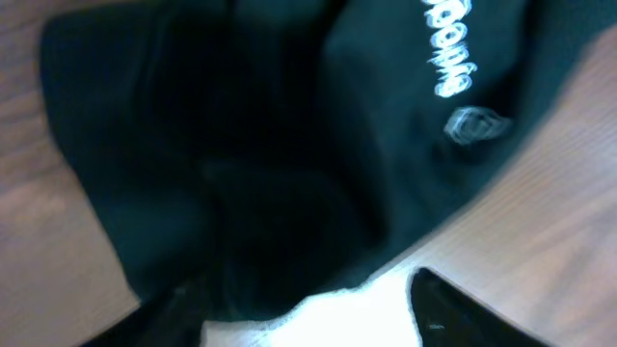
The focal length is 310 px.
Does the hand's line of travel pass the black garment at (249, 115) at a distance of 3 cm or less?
No.
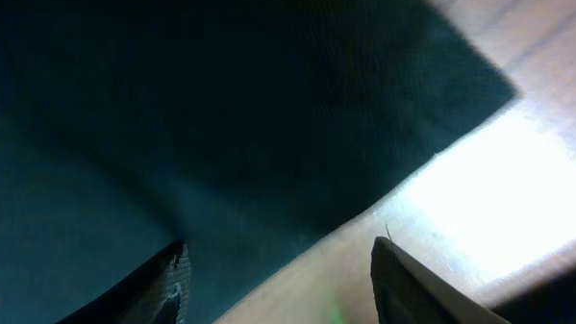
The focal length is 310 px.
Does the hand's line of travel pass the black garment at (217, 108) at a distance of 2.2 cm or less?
No.
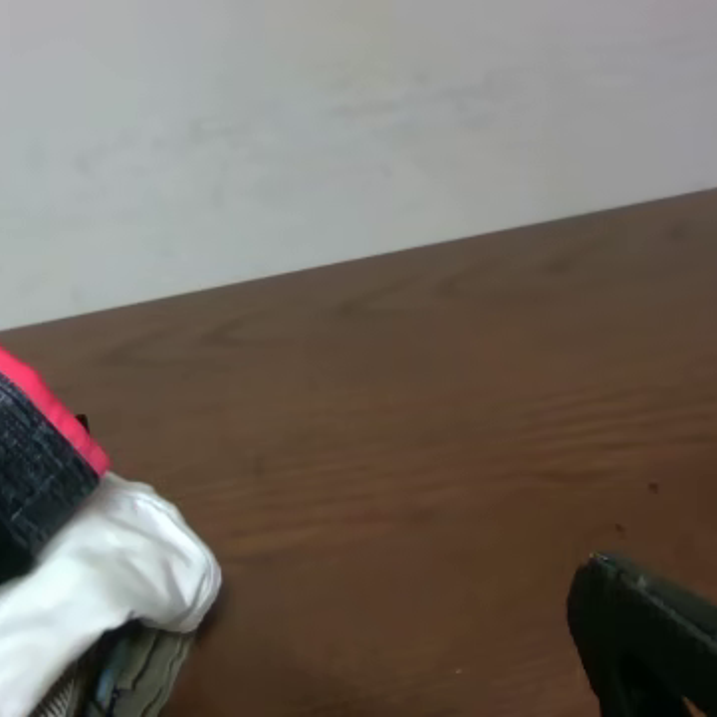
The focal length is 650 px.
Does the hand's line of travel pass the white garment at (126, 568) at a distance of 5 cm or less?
No.
